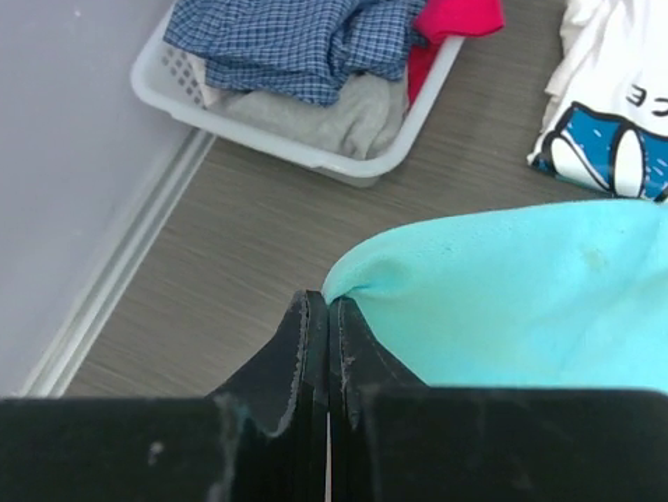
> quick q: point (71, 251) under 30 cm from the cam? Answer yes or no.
no
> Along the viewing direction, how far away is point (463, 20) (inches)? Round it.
About 18 in.
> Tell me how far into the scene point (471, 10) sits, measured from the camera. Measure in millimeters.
I'd estimate 452 mm.
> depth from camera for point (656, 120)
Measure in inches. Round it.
The depth is 19 in.
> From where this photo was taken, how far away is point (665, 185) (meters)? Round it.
That's 0.46 m.
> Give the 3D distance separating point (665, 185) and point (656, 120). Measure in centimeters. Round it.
The distance is about 6 cm.
